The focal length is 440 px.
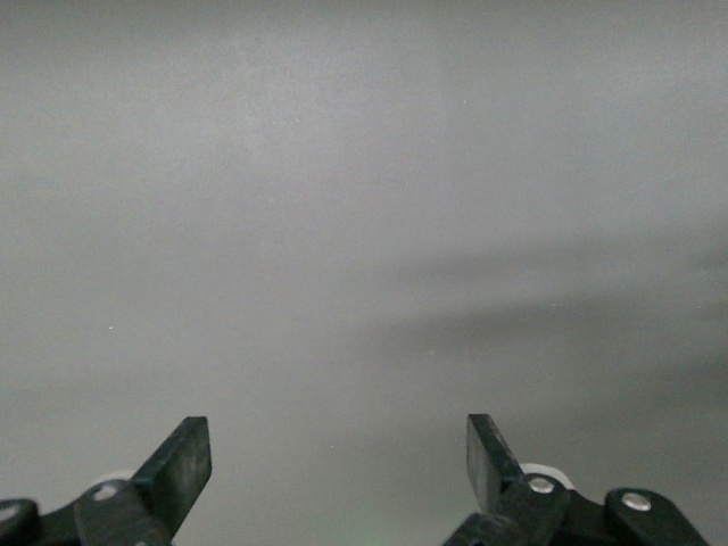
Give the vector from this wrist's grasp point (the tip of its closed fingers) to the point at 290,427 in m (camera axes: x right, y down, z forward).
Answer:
(-0.090, 0.133, 0.412)

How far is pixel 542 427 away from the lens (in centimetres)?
56.9

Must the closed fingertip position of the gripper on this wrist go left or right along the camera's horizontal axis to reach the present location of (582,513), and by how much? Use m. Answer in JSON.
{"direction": "right", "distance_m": 0.060}

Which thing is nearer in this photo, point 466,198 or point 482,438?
point 482,438

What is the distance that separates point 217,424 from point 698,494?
2.131 ft

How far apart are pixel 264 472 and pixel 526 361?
37.6 cm

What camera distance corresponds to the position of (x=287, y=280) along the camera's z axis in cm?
52.7

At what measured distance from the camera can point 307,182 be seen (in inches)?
19.61

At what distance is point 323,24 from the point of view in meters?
0.457

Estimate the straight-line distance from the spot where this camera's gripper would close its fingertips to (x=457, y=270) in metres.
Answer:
0.381

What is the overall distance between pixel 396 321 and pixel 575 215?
0.240 metres

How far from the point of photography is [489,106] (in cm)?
47.4

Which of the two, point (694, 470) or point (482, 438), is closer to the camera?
point (482, 438)

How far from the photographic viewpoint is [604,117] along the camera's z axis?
47.4cm

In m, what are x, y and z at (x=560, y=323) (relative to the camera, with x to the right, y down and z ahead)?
(0.234, 0.056, 0.533)

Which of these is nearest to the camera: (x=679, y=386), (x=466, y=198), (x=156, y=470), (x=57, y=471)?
(x=156, y=470)

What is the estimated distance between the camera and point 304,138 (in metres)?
0.486

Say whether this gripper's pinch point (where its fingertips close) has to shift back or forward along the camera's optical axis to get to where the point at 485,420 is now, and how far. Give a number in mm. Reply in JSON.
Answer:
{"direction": "back", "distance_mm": 21}

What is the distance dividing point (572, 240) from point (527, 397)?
0.205 metres

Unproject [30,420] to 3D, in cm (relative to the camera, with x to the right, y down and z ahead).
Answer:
(-44.9, 19.0, 58.1)

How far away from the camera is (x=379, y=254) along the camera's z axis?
517 millimetres

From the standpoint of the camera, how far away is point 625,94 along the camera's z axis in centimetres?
46.8

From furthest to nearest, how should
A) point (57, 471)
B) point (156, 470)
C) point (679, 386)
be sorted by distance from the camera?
point (57, 471), point (679, 386), point (156, 470)

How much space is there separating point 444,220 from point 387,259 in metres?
0.080

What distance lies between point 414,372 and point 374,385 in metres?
0.053

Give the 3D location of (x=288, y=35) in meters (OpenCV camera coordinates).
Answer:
(-0.083, -0.255, 0.461)

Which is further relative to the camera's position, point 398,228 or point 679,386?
point 679,386
